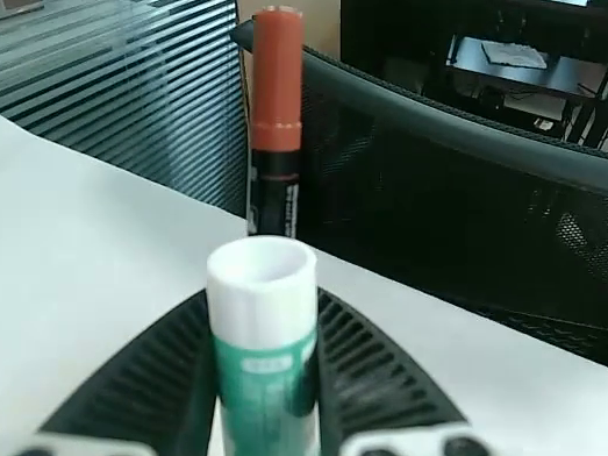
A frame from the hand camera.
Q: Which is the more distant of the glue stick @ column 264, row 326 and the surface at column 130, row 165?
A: The surface at column 130, row 165.
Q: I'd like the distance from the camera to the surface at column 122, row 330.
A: 43.6 centimeters.
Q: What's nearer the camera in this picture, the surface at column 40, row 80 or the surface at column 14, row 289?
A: The surface at column 14, row 289.
